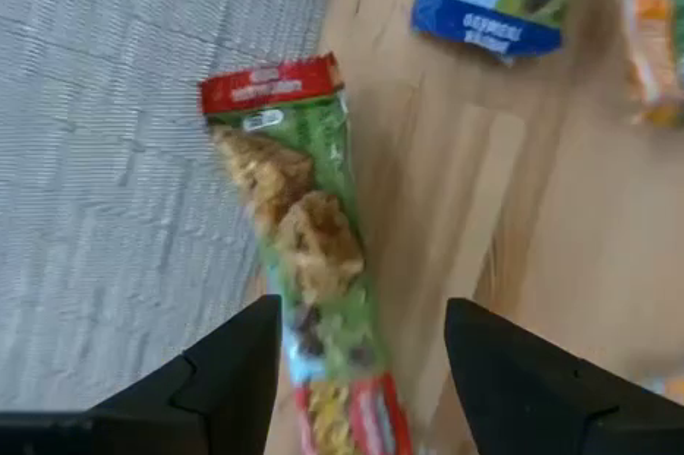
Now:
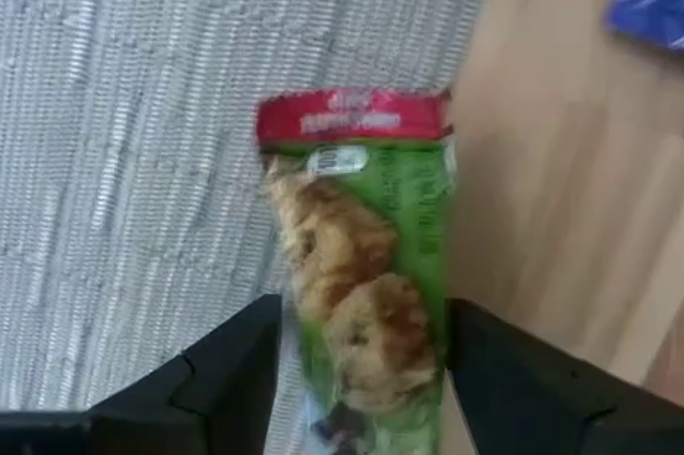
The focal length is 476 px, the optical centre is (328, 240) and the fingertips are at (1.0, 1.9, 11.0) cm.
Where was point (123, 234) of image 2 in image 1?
[65, 194]
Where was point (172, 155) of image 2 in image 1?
[103, 130]
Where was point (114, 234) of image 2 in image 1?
[58, 194]
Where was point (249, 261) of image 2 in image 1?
[166, 209]
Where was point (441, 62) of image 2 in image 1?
[302, 52]
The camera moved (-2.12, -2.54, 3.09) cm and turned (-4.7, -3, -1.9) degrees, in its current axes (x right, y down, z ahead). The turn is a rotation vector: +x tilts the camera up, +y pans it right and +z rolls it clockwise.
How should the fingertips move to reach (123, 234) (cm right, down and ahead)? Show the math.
Same point in image 1: (65, 194)
Lens distortion: small
Without the rotation = (65, 194) rotated by (4.7, 3, 1.9) degrees = (96, 148)
Shift in y = 148 - 234 = -86 px
Pixels from centre = 148 - 240 = -92 px
Depth = (focal length * move down - pixels from centre * move ahead) / shift = (476 * (-2.54) - (-92) * 3.09) / (-86) = (-1209.04 - (-284.28)) / (-86) = -924.76 / (-86) = 10.8 cm
Right of the camera = (x - centre x) * depth / focal length = (123 - 328) * 10.8 / 476 = -4.7 cm
Down from the camera = (y - centre y) * depth / focal length = (234 - 240) * 10.8 / 476 = -0.1 cm
From the fingertips = (right, down, depth) - fingertips = (-4.7, -0.1, 10.8) - (1.0, 1.9, 11.0) = (-5.7, -2.0, -0.2) cm
Would closing now pinch that exact spot? no
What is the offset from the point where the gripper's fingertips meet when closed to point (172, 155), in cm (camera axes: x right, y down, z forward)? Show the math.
Same point in image 1: (103, 130)
Lens distortion: small
Without the rotation = (103, 130) rotated by (4.7, 3, 1.9) degrees = (132, 84)
Shift in y = 84 - 155 = -71 px
Pixels from centre = 84 - 240 = -156 px
Depth = (focal length * move down - pixels from centre * move ahead) / shift = (476 * (-2.54) - (-156) * 3.09) / (-71) = (-1209.04 - (-482.04)) / (-71) = -727 / (-71) = 10.2 cm
Right of the camera = (x - centre x) * depth / focal length = (172 - 328) * 10.2 / 476 = -3.3 cm
Down from the camera = (y - centre y) * depth / focal length = (155 - 240) * 10.2 / 476 = -1.8 cm
From the fingertips = (right, down, depth) - fingertips = (-3.3, -1.8, 10.2) - (1.0, 1.9, 11.0) = (-4.3, -3.7, -0.8) cm
Would closing now pinch that exact spot? no
